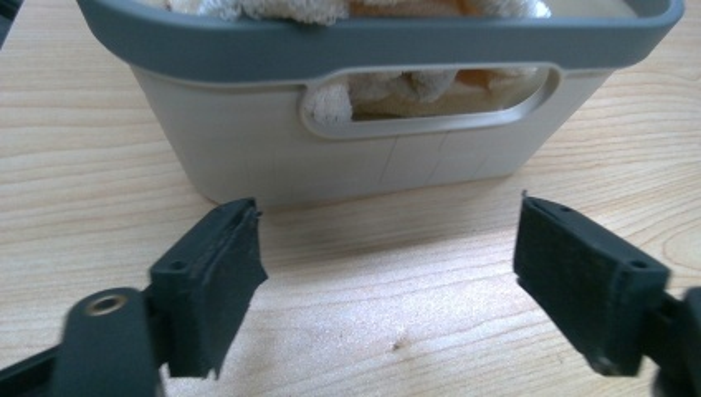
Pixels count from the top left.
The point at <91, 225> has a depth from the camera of 14.1 centimetres.
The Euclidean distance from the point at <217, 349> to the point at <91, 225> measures 10.6 centimetres.
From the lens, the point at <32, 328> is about 11.8 centimetres away.
